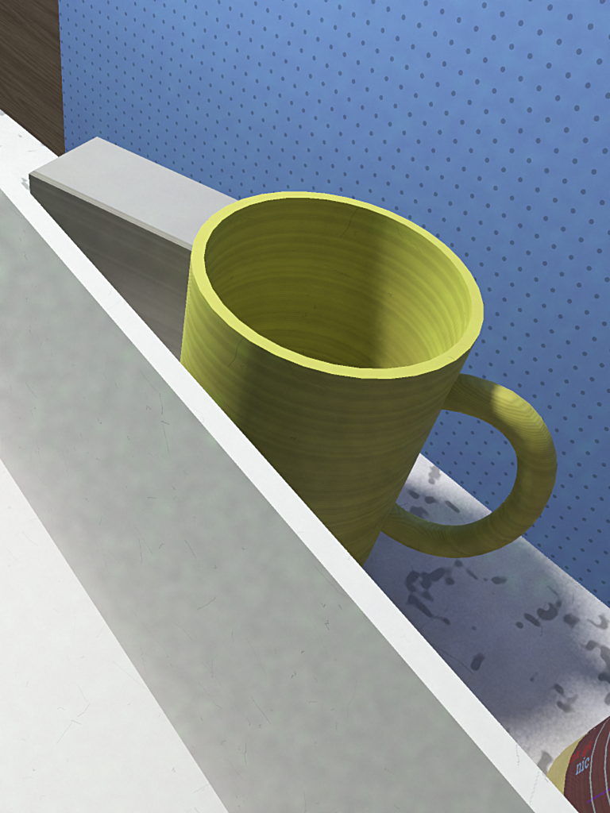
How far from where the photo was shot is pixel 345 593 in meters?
0.10

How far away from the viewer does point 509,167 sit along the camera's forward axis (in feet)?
1.11

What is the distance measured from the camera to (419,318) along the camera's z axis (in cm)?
20.6

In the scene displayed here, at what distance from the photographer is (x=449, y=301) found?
19.2cm

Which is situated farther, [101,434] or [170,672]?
[170,672]

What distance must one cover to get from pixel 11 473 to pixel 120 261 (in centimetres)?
8.5

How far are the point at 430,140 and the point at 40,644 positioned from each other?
294mm

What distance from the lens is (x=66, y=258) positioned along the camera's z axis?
0.425 ft

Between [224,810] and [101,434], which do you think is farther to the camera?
[224,810]

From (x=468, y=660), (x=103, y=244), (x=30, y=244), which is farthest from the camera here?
(x=103, y=244)

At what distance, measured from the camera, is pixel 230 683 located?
142 mm

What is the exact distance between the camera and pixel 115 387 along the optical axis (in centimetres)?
13.2

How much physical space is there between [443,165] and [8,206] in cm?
27.1

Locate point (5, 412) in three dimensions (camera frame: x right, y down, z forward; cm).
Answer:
(-8.6, 0.2, 20.6)

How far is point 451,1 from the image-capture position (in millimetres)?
324

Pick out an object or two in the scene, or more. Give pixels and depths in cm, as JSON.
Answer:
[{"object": "mug", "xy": [360, 317], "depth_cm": 22.3}]

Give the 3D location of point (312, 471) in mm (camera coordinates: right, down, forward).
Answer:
(2, 16, 173)

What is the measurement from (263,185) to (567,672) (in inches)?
13.57
